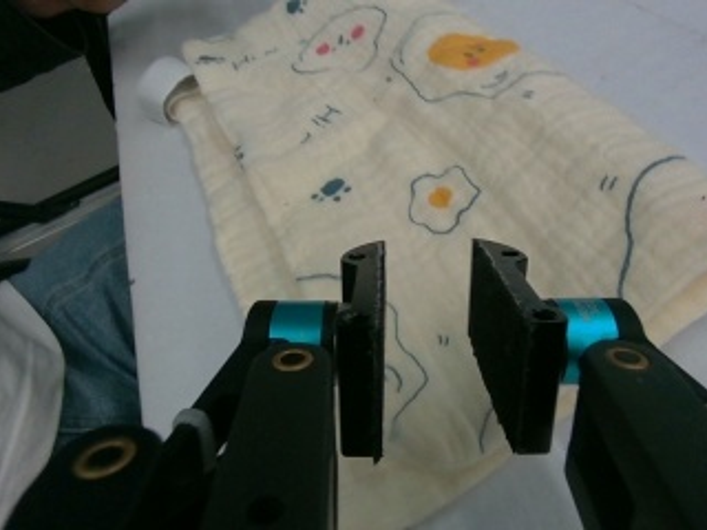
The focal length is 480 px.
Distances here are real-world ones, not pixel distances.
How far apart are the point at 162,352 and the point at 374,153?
4.69 inches

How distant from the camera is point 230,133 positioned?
10.18 inches

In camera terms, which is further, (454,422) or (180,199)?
(180,199)

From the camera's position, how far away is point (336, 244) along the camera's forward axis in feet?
0.619

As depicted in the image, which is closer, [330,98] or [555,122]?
[555,122]

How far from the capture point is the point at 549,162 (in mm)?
167

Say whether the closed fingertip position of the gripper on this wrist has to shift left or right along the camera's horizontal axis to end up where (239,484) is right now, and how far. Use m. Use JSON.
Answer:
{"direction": "left", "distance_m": 0.027}

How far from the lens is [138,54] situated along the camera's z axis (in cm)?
36.5

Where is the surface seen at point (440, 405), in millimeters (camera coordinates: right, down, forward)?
(26, 41, 139)

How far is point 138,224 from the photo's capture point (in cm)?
24.0

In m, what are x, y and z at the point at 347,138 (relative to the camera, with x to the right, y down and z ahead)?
(-0.002, -0.059, 0.225)

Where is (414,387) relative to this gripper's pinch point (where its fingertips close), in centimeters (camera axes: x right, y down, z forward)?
(0.4, 3.1, 3.3)

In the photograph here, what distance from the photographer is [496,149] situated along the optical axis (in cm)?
18.3

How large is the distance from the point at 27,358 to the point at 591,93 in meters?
0.331

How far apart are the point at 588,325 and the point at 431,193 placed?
0.393 feet

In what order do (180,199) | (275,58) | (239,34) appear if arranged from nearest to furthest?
(180,199) → (275,58) → (239,34)

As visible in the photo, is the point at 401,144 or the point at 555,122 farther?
the point at 401,144

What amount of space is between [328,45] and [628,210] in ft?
0.659

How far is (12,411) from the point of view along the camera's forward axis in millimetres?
266

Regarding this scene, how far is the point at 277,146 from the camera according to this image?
9.37 inches

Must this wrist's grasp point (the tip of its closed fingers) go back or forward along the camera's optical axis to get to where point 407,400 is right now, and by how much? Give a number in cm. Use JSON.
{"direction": "forward", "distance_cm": 3.1}

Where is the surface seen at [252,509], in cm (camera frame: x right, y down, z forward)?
(-1.0, 2.4, 4.7)

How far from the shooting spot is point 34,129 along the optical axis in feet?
5.824

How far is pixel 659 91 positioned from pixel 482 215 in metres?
0.087

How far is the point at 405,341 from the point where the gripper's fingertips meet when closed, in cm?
4.7

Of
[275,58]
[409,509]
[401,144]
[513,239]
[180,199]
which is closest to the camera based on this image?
[409,509]

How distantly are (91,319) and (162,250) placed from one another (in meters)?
0.152
